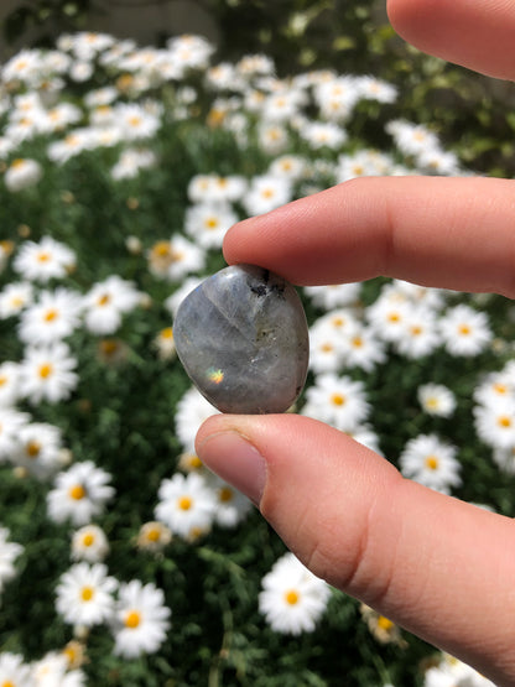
What is the depth value of the white daisy seen at column 292, row 597 in inches? Leave out the unit.
13.6

How far is the white daisy seen at column 292, row 597 located from the spot at column 514, row 261 in inches? Leave out the unit.
7.2

So how far is the spot at column 249, row 396 from the spot at column 306, row 539 in inches? Leave out the unit.
1.9

How far back from the lens is the spot at column 306, row 539 in inches? Leave out the unit.
9.0

From this vantage point, how far off is the spot at column 514, row 261 in inches? Leave out the unit.
10.9

